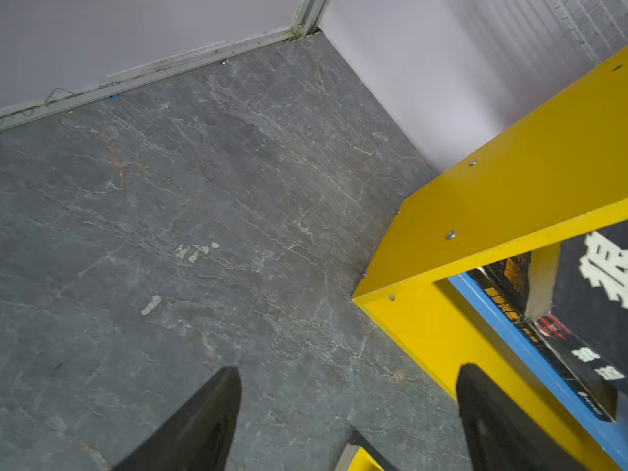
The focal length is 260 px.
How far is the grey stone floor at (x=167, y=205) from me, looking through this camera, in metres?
around 0.27 metres
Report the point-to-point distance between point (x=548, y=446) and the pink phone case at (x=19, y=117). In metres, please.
not in the image
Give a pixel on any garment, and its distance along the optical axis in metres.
not in frame
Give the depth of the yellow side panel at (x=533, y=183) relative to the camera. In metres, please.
around 0.18 metres
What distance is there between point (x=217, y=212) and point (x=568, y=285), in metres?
around 0.31 metres
